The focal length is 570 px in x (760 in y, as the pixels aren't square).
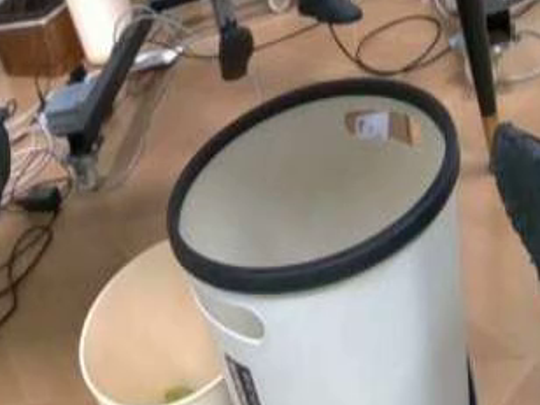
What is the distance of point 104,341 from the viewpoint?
0.688 metres

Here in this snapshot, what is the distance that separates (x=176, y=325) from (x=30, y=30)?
1.605 metres

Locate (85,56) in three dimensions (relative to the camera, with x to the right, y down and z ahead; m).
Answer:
(-0.725, -0.420, 2.109)

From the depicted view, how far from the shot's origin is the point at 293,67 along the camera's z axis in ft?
5.321

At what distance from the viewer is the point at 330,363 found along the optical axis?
38.7 centimetres

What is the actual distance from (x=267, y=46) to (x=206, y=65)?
0.200 m

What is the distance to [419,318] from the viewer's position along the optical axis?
1.250 ft

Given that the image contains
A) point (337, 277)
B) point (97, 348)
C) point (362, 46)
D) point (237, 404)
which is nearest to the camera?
point (337, 277)

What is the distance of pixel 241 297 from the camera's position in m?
0.380

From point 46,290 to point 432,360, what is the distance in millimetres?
1000

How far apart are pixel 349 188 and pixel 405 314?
189mm

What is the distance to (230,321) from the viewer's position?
0.403 m

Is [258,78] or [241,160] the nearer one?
[241,160]

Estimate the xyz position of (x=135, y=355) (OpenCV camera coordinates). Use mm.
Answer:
(-178, 150, 739)

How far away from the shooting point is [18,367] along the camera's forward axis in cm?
105.6

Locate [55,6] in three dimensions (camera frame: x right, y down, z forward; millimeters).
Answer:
(-820, -555, 2029)

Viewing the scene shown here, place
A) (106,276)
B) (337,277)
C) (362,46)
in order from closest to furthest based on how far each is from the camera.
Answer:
(337,277) → (106,276) → (362,46)

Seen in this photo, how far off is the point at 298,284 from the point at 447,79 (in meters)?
1.094

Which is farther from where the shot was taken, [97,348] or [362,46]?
[362,46]

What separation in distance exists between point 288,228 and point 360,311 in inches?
8.08

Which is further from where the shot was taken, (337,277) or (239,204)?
(239,204)

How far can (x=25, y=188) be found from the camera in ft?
4.979

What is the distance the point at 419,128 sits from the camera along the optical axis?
0.480 m
